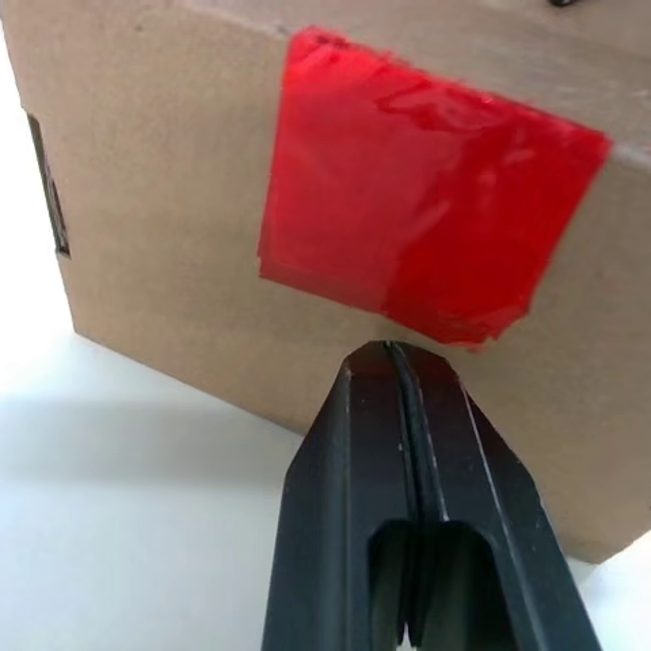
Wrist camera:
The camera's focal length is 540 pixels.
- open gripper how much for the red tape in centimeters?
- 4.1 centimetres
- please estimate depth for the red tape
Answer in centimeters.
- 7.8 centimetres
